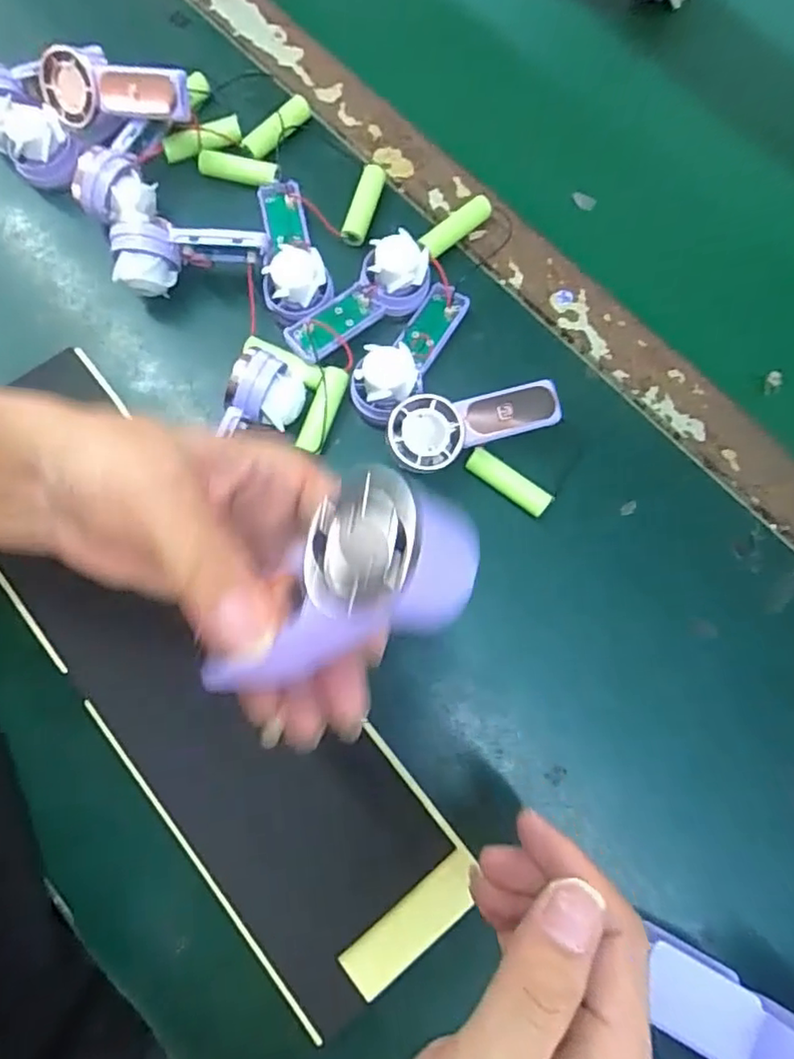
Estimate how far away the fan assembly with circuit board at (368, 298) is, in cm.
35.5
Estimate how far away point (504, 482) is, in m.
0.335
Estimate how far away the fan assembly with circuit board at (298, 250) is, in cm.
35.9
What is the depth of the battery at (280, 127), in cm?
39.4
